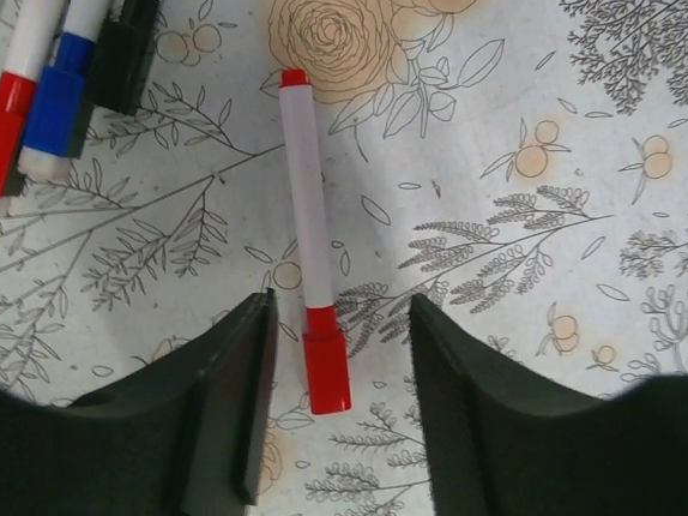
Input: Give me a length estimate for the red cap seen at (x=326, y=370). (Unit: centimetres) Roughly is fine. Write numbers in words.
Output: three centimetres
